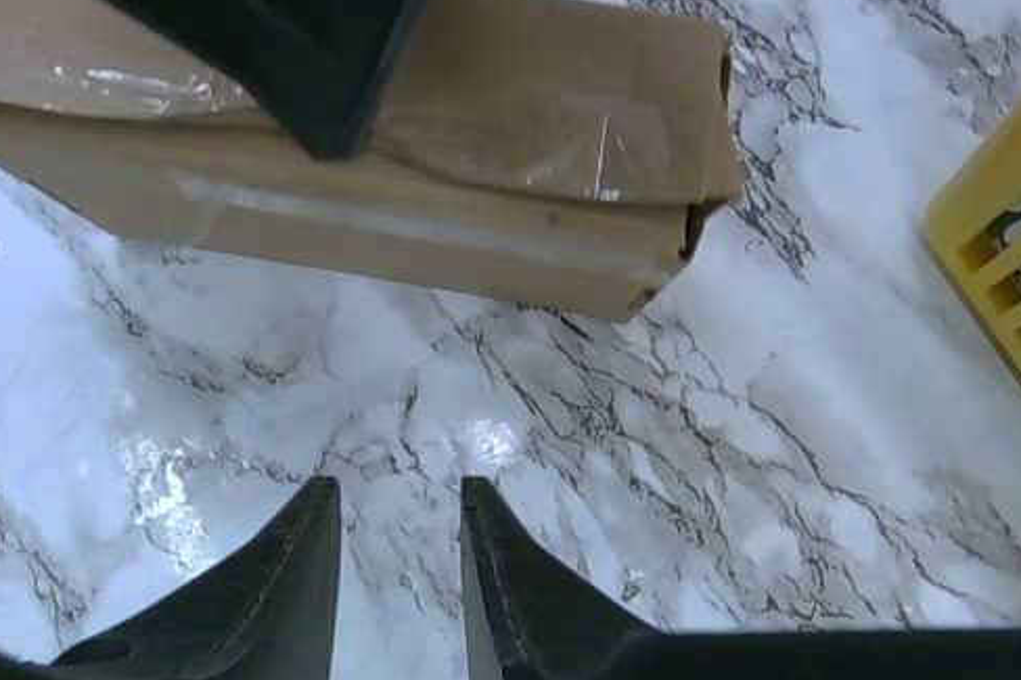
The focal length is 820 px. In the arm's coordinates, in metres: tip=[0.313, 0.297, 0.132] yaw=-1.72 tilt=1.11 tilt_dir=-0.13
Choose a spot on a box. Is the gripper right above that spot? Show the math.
Box: at (549, 160)
Where the gripper would land: (429, 536)
Gap right in the image ≈ 0.032 m
Gap up in the image ≈ 0.072 m
Image right, in the arm's axes = (cos(yaw), sin(yaw)) = (cos(-1.72), sin(-1.72)) = (-0.149, -0.989)
Image up, in the arm's axes = (-sin(yaw), cos(yaw)) = (0.989, -0.149)
Move = gap right · image right + gap up · image up = 0.032 · (-0.149, -0.989) + 0.072 · (0.989, -0.149) = (0.066, -0.042) m
Target = tip + move = (0.313, 0.297) + (0.066, -0.042) = (0.379, 0.255) m
Length of the move = √(0.066² + (-0.042)²) = 0.078 m
Lined up (within 0.02 m)? 0.078 ≥ 0.02, so no
